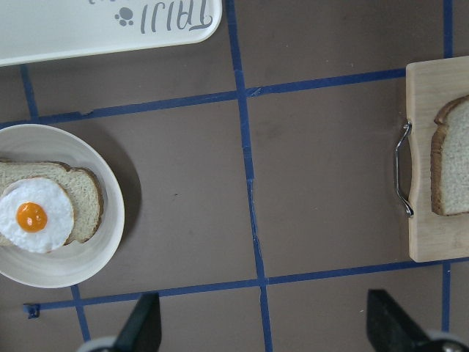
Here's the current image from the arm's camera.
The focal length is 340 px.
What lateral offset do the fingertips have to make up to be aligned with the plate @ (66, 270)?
left by 0.226 m
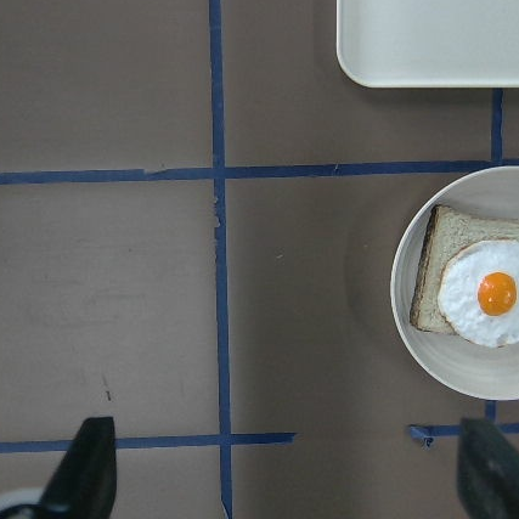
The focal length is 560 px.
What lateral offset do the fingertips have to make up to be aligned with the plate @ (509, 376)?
right by 0.221 m
